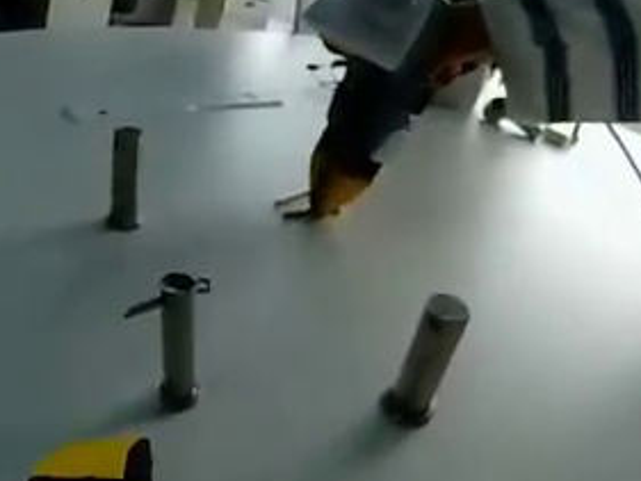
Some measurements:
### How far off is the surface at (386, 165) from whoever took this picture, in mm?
about 519 millimetres

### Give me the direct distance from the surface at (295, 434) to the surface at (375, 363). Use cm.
about 6.8 centimetres

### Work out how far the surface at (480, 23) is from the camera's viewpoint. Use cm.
about 29.1 centimetres

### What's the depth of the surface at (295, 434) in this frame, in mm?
about 203 millimetres

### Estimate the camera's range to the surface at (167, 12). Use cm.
about 346.7 centimetres

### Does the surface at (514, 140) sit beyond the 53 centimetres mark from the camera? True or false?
true

